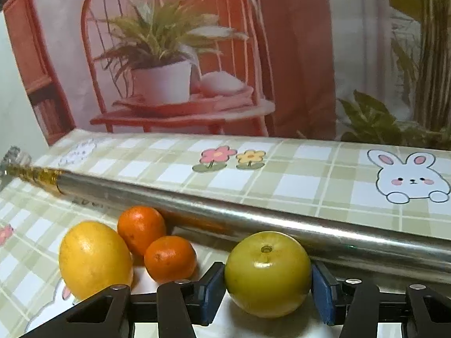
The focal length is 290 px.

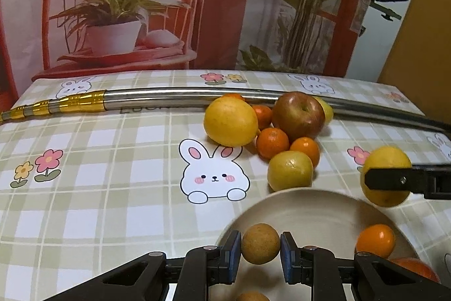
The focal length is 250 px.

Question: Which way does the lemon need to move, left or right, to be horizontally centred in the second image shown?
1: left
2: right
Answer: 1: left

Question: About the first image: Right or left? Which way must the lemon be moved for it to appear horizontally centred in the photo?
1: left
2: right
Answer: 2: right

